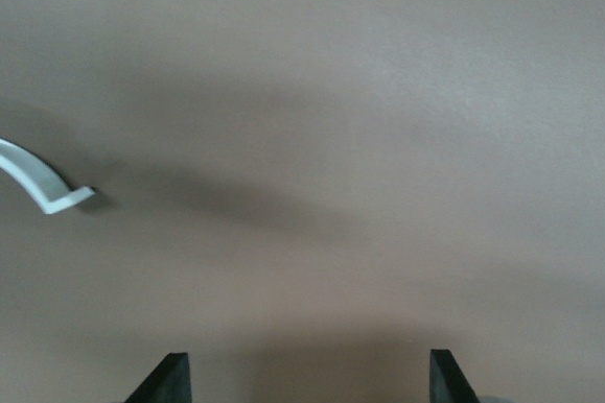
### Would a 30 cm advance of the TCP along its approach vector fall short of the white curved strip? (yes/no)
no

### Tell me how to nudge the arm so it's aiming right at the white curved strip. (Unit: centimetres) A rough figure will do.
left by 21 cm, up by 6 cm

